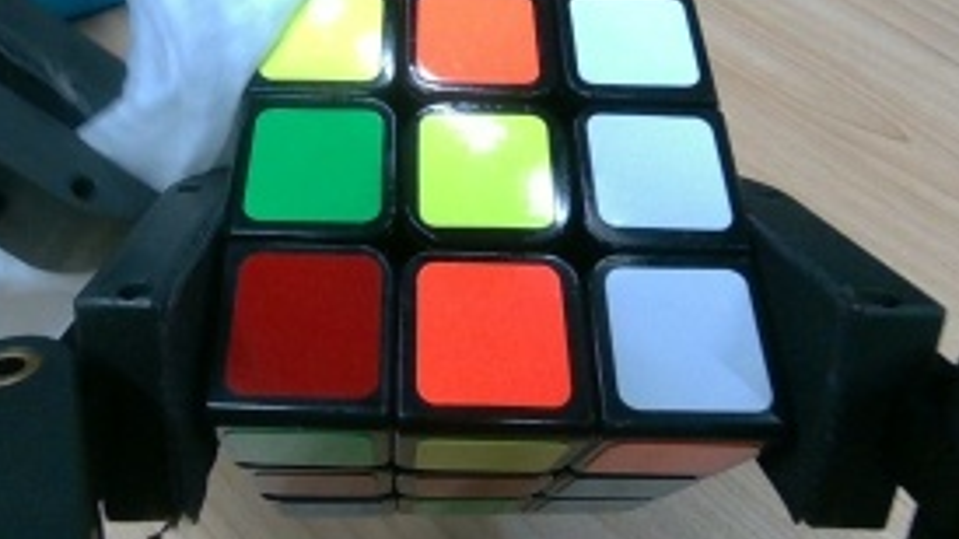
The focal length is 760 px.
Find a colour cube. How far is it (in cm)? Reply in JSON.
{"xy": [491, 355], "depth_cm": 6.5}
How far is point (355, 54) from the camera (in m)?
0.08
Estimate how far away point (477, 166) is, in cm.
7.5
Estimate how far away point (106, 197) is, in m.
0.09
